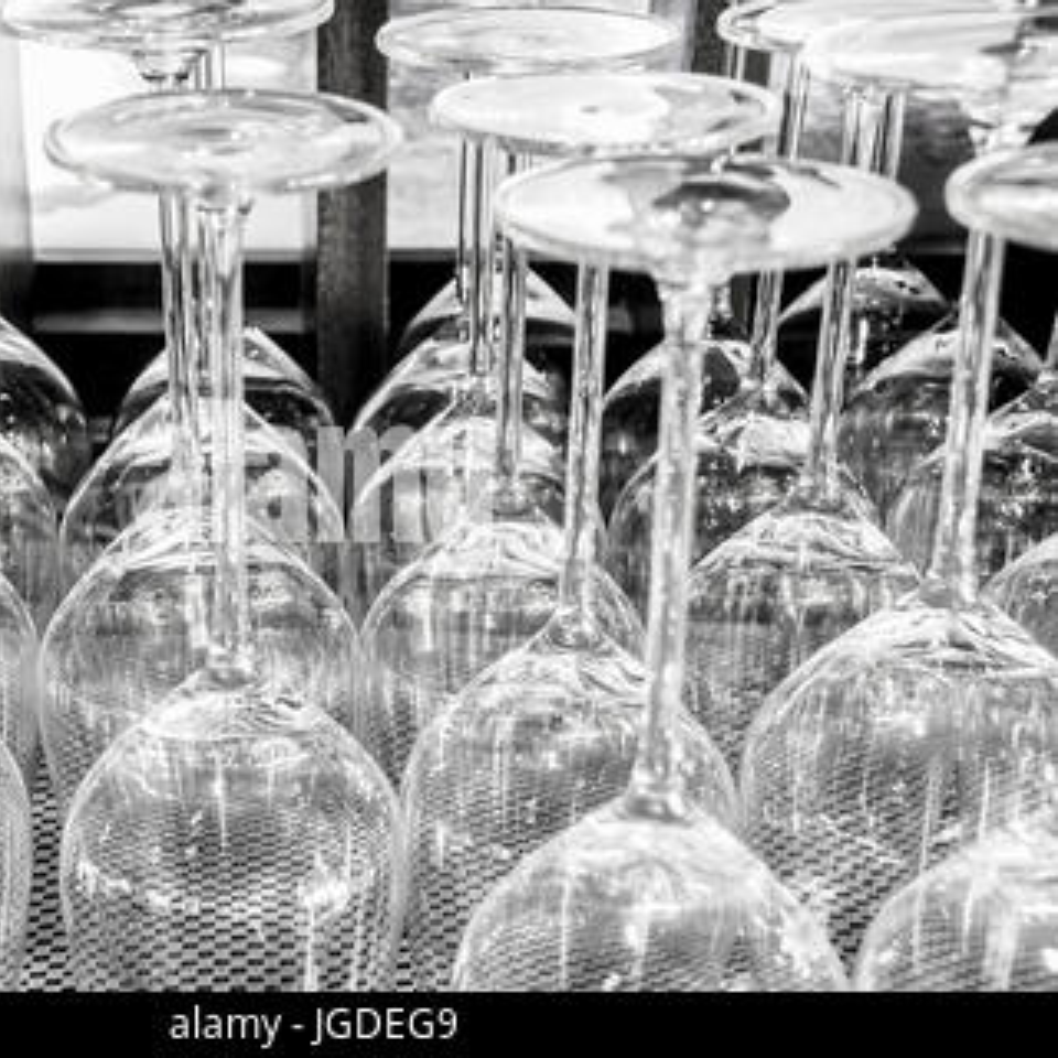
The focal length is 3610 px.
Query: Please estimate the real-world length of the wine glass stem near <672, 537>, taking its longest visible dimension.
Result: It's about 9 centimetres long.
